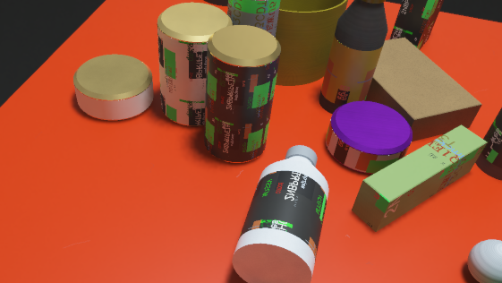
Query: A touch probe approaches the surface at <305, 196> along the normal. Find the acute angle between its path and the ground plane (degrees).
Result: 68
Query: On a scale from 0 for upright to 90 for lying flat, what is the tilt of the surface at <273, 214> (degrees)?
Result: 74
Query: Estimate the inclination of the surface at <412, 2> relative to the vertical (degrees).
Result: 0
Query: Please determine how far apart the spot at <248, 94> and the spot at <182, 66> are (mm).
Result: 83
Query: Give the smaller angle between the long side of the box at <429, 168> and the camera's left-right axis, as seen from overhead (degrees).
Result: 38
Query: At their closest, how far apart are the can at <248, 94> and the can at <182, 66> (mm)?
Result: 4
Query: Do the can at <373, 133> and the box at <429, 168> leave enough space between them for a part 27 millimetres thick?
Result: no
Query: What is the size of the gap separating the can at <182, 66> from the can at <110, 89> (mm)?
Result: 10
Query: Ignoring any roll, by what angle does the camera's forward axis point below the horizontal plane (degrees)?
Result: 41
